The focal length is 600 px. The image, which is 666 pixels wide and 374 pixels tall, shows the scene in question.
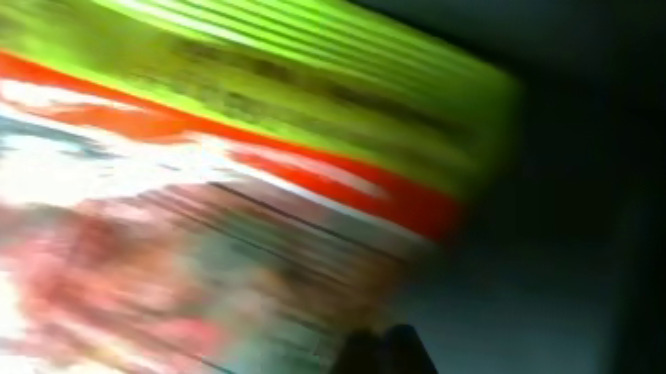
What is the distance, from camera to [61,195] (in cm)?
9.9

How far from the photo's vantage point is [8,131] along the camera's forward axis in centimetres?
9.7

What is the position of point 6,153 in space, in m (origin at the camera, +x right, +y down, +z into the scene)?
(-0.052, -0.006, 0.098)

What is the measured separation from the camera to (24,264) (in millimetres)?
102

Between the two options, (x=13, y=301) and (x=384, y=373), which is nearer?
(x=384, y=373)

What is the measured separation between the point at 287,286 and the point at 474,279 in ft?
0.119

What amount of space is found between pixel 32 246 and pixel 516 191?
0.276 feet

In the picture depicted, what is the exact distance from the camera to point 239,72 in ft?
0.309

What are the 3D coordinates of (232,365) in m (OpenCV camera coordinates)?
(-0.016, 0.029, 0.101)

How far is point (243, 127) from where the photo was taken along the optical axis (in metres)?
0.095

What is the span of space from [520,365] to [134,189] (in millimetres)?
78

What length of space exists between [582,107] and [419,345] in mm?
53

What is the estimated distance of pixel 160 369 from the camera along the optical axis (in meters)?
0.101

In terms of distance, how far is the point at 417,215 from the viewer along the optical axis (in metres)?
0.100

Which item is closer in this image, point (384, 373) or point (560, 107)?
point (384, 373)

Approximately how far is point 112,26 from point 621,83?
0.084 meters

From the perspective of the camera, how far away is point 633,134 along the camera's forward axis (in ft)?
0.349

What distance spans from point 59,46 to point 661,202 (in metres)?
0.108

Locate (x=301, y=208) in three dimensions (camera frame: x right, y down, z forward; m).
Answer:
(-0.005, 0.003, 0.097)

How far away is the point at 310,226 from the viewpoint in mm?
98

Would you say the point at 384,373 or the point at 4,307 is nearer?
the point at 384,373
